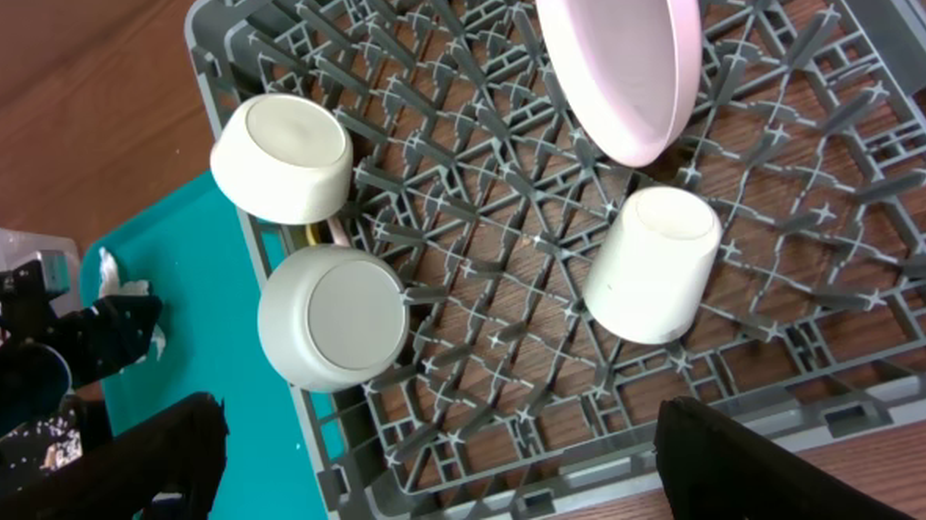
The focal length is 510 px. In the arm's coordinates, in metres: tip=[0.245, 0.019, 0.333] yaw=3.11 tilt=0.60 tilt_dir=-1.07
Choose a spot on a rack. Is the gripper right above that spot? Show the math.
Rack: pixel (460, 142)
Spot straight below the gripper: (576, 310)
Error right in the image ≈ -0.098 m
Error up in the image ≈ 0.143 m
Image right, in the arm's axes = (cos(yaw), sin(yaw)) = (cos(3.11), sin(3.11)) = (-1.000, 0.032)
Image up, in the arm's axes = (-sin(yaw), cos(yaw)) = (-0.032, -1.000)
Move = error right × image right + error up × image up = -0.098 × (-1.000, 0.032) + 0.143 × (-0.032, -1.000) = (0.093, -0.146) m
Goal = tip + move = (0.245, 0.019) + (0.093, -0.146) = (0.338, -0.127) m
Length of the move = √(0.093² + (-0.146)²) = 0.173 m
Lined up (within 0.02 m)? 0.173 ≥ 0.02, so no
